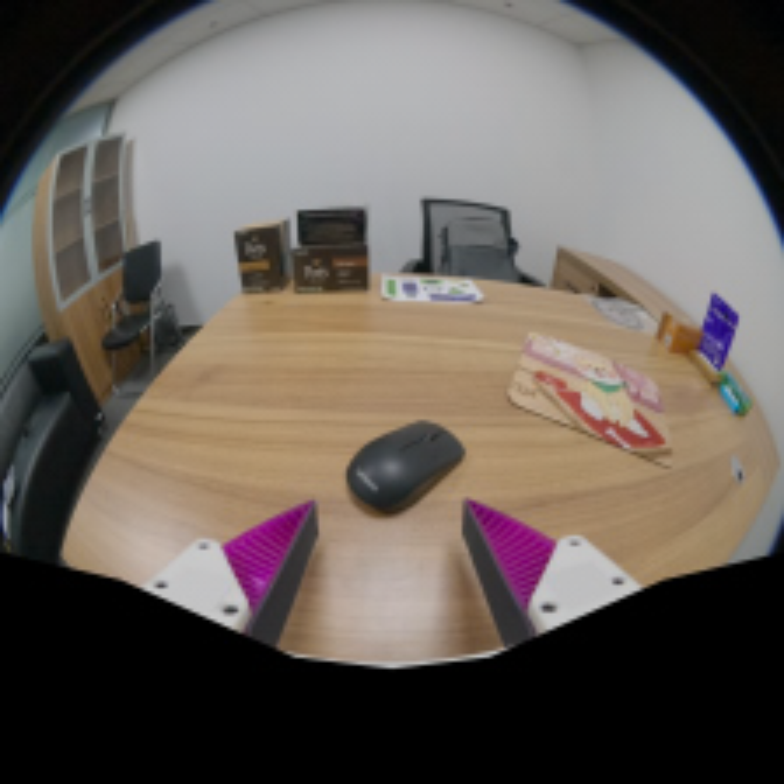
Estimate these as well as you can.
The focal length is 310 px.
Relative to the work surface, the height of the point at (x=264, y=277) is 37 mm.
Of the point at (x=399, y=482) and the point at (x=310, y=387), the point at (x=310, y=387) is lower.
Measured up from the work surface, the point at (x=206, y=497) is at 0 mm.
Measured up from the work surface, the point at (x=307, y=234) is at 119 mm.
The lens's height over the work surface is 221 mm.
